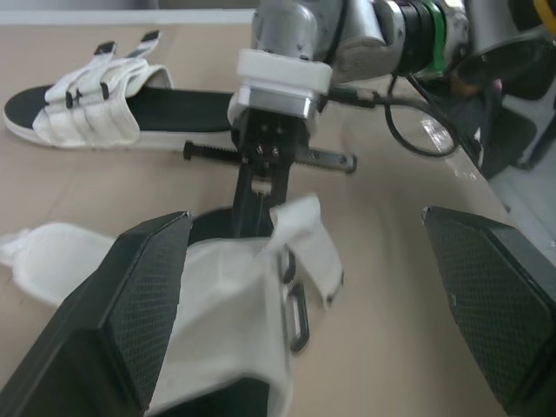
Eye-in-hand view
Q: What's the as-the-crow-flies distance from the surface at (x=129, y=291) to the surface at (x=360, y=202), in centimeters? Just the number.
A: 26.9
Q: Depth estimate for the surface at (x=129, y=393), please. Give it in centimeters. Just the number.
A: 6.2
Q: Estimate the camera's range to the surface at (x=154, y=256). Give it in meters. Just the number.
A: 0.073
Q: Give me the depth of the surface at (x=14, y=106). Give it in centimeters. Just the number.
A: 35.7
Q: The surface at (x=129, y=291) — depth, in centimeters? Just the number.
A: 6.2
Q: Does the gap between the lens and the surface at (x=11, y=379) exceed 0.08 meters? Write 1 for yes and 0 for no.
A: 0
